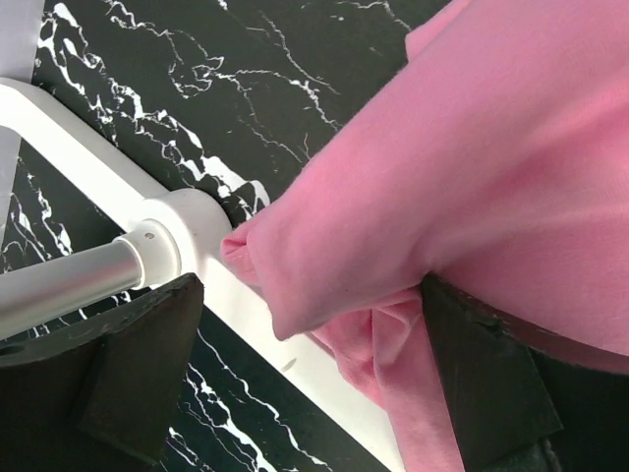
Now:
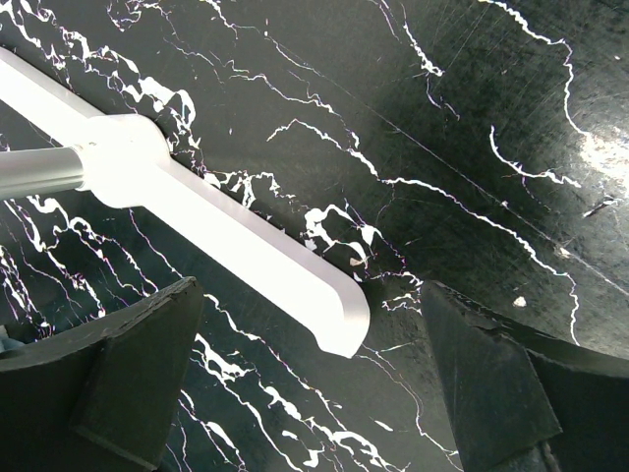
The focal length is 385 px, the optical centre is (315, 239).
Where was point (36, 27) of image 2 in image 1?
[81, 72]
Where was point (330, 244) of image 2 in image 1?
hidden
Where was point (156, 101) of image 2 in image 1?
[222, 186]
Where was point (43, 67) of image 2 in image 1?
[86, 116]
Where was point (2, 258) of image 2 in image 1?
hidden
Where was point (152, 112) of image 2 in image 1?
[216, 196]
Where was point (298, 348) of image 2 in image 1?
out of view
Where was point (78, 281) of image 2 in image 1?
hidden
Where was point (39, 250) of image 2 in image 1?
hidden
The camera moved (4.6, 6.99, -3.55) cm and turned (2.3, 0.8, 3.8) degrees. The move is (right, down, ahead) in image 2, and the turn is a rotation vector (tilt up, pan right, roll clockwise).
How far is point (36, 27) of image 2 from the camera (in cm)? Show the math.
In image 1: (81, 72)
Lens distortion: small
With the camera's turn undone = (81, 72) rotated by (-2.3, -0.8, -3.8) degrees = (67, 104)
Disparity in y = 104 - 27 = 77 px
Pixels from centre = 104 - 239 = -135 px
Depth = (focal length * move down - pixels from centre * move ahead) / disparity = (385 * 6.99 - (-135) * (-3.55)) / 77 = (2691.15 - 479.25) / 77 = 2211.9 / 77 = 28.7 cm
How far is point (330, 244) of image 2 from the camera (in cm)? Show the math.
In image 1: hidden, so can't triangulate
Depth ~ 20.3 cm
